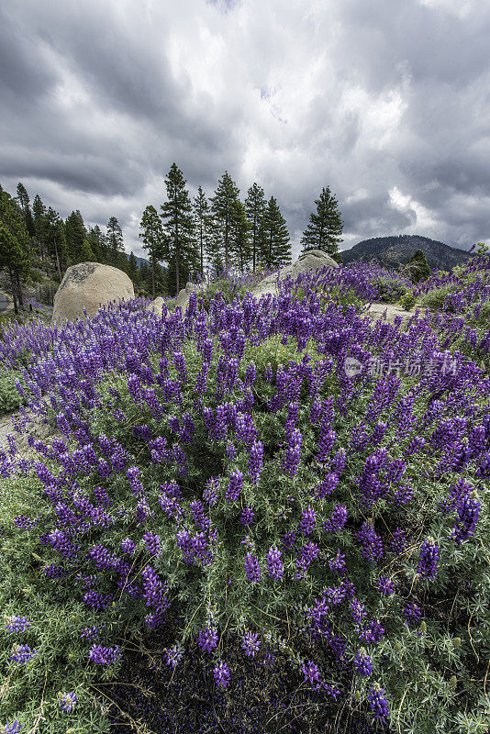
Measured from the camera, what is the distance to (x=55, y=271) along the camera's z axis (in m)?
78.3

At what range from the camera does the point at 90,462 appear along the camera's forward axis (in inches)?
137

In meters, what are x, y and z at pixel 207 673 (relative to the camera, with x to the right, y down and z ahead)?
(-0.34, 2.78, 2.46)

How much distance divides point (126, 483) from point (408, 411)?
11.5 ft

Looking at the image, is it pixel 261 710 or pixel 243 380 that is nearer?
pixel 261 710

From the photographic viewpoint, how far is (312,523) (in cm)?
249

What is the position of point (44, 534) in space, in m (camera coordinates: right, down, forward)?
(-2.35, 1.96, 3.18)

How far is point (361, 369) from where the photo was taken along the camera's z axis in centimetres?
397

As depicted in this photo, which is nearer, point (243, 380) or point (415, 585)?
point (415, 585)

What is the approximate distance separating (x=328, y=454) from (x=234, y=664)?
211 centimetres

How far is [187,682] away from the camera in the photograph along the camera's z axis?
2477 millimetres

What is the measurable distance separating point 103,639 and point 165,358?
10.9 ft

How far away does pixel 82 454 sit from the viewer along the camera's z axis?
3348mm

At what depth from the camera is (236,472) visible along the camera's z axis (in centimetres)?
254

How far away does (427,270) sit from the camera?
39500 mm

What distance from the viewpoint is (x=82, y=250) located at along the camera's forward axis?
60125mm

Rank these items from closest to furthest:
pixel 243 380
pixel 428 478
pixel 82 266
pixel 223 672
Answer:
1. pixel 223 672
2. pixel 428 478
3. pixel 243 380
4. pixel 82 266

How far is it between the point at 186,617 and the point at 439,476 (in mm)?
3010

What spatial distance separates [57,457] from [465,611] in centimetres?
504

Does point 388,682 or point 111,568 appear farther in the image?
point 111,568

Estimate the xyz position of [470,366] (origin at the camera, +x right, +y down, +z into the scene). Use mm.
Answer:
(3246, -7, 3918)

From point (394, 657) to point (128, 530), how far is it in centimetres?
276

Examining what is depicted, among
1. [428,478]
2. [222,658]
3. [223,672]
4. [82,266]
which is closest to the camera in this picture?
[223,672]
